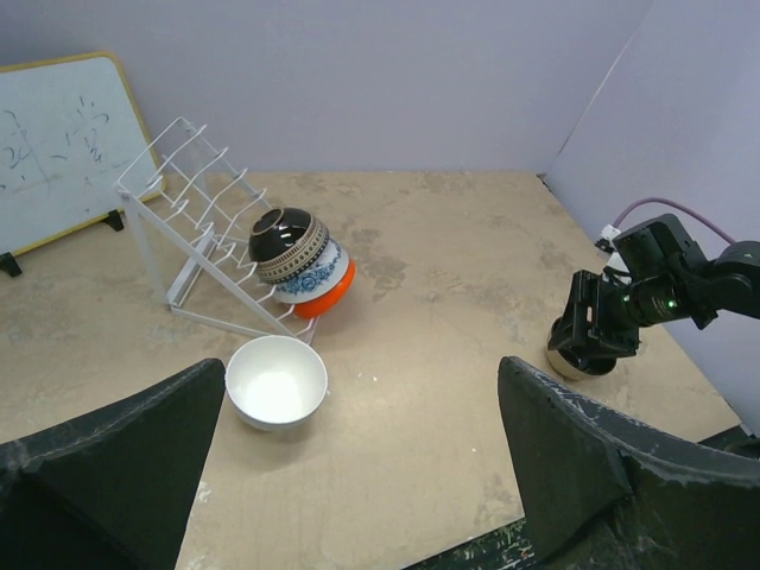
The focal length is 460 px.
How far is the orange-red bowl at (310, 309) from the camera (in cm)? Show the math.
Real span ≈ 9.7 cm
Opposite edges: (300, 317), (354, 271)
Span in the image = √((354 − 300)² + (317 − 271)²) = 71 px
Depth = focal length × real span ÷ span in the image = 460 × 9.7 ÷ 71 = 62.8 cm
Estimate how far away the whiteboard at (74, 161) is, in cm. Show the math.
Real span ≈ 23.2 cm
Opposite edges: (74, 57), (74, 229)
Span in the image = 229 − 57 = 172 px
Depth = focal length × real span ÷ span in the image = 460 × 23.2 ÷ 172 = 62.0 cm
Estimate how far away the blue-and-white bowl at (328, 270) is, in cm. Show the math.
Real span ≈ 10.3 cm
Opposite edges: (287, 302), (345, 251)
Span in the image = √((345 − 287)² + (302 − 251)²) = 77 px
Depth = focal length × real span ÷ span in the image = 460 × 10.3 ÷ 77 = 61.5 cm
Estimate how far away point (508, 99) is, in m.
0.978
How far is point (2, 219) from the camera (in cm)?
58.5
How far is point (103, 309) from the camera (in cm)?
61.0
